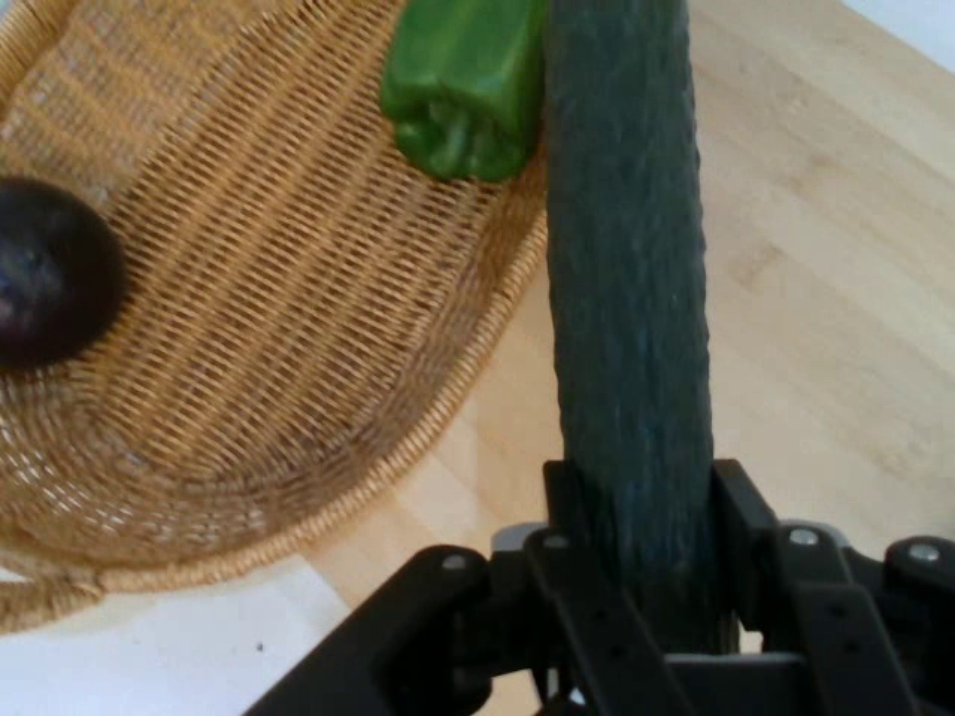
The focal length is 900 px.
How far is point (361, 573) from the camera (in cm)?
37.0
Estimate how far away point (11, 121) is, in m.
0.406
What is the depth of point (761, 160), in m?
0.407
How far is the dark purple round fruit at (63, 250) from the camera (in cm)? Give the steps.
True size ~ 6.9 cm
Edges: (63, 191), (63, 358)
Size in pixels = 358 - 191 = 167 px
Depth = focal length * true size / size in pixels = 900 * 6.9 / 167 = 37.2 cm
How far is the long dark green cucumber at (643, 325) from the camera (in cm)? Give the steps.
True size ~ 2.8 cm
Edges: (555, 333), (705, 321)
Size in pixels = sqrt((705 - 555)**2 + (333 - 321)**2) = 150 px
Depth = focal length * true size / size in pixels = 900 * 2.8 / 150 = 16.8 cm
